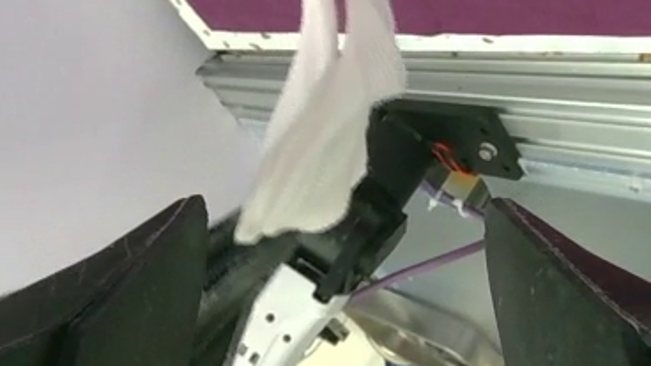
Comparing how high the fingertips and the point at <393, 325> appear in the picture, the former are higher.
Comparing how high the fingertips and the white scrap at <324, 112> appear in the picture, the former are lower.
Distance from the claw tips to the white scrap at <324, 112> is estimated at 2.2 cm.
